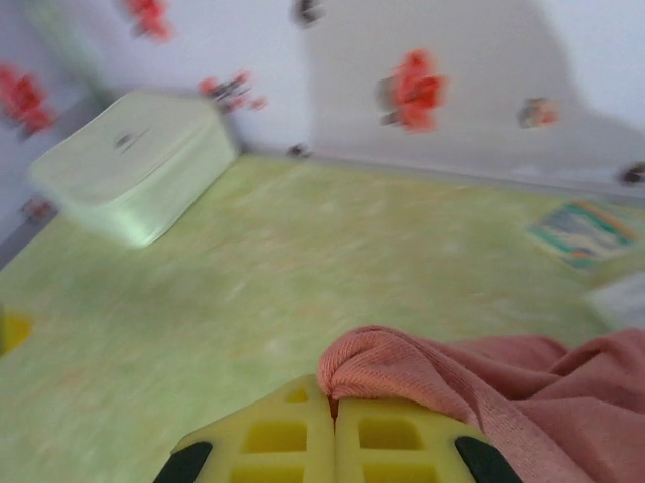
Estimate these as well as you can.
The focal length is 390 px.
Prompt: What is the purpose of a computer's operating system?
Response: An operating system manages a computer's hardware and provides services to the programs that run on it.

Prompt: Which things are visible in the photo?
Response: A box, a cloth, gripper fingers, a small flat patterned item and a flower-patterned wall.

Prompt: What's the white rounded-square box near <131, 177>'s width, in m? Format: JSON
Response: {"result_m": 0.301}

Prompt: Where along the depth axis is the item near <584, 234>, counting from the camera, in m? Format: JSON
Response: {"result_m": 0.461}

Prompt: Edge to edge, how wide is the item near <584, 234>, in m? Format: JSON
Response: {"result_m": 0.085}

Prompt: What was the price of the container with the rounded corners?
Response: The price of the container cannot be determined from the photo.

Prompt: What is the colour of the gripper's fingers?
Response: The gripper's fingers are yellow.

